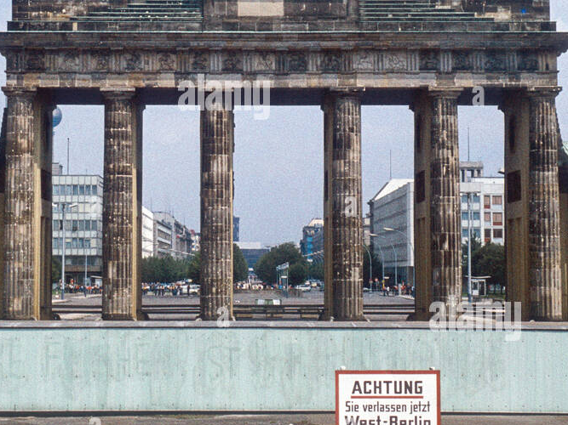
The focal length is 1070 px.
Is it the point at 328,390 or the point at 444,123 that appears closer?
the point at 328,390

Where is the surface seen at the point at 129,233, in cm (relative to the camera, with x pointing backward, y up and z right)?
(-5732, -112, -828)

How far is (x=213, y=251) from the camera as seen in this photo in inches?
2264

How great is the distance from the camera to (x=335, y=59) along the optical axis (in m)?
57.7

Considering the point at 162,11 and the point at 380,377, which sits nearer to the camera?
the point at 380,377

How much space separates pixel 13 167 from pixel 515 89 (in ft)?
90.0

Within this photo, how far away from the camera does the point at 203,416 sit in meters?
24.5

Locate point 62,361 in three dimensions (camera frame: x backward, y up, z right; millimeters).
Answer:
(-24072, -3352, -4972)

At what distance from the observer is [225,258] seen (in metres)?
57.9

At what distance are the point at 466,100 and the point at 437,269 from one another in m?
10.8

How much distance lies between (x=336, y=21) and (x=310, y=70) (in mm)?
3060

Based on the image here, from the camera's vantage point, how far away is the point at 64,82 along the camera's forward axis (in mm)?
57098

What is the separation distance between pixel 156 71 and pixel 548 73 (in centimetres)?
2103

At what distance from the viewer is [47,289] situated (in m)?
63.5

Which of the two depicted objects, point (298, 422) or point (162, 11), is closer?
point (298, 422)

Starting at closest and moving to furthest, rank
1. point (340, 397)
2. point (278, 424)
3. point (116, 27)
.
point (340, 397) → point (278, 424) → point (116, 27)

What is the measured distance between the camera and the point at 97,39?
56729 millimetres

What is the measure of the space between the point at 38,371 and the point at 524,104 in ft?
133

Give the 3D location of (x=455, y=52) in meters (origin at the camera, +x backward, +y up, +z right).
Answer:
(-57.48, 8.61, 9.17)

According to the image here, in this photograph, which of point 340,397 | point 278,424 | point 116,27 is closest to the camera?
point 340,397

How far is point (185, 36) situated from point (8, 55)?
9.65 metres

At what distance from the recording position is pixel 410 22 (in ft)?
188

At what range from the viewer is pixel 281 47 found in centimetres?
5731
